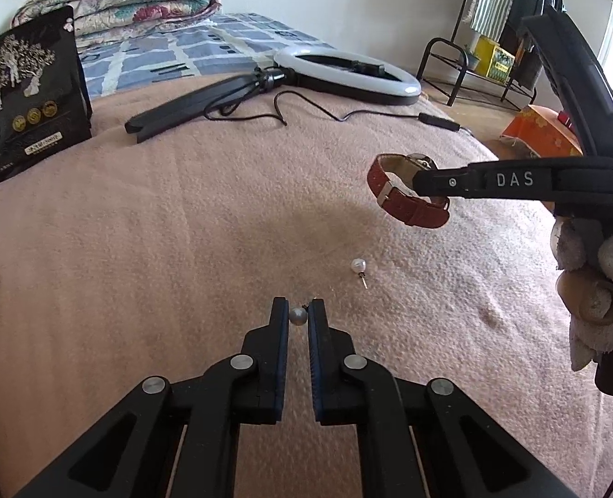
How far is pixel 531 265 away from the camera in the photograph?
20.5 cm

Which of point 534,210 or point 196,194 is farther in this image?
point 534,210

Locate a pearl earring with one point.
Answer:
(297,316)

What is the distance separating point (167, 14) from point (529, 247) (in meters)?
1.03

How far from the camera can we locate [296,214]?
7.61 inches

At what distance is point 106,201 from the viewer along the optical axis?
6.75 inches

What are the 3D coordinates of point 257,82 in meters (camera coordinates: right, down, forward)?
(-0.057, -0.198, 0.294)

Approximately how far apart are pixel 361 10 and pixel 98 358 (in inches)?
73.48

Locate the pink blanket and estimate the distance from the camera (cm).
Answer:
(157, 244), 15.9 cm

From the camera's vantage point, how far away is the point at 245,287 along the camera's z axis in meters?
0.15

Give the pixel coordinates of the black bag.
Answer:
(3, 106)

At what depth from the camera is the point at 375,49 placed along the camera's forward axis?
1464 millimetres

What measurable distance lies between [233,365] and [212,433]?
2.5cm

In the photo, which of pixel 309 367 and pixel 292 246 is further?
pixel 292 246

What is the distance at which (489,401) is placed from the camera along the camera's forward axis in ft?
0.42

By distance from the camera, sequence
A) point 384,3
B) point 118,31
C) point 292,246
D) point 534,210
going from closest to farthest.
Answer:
point 292,246
point 534,210
point 118,31
point 384,3

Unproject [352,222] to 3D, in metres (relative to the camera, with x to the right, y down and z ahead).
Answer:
(0.032, -0.018, 0.197)

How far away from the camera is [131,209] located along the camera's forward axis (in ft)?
0.56

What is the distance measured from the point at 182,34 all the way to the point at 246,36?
20.0 centimetres

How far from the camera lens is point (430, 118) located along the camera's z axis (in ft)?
1.10
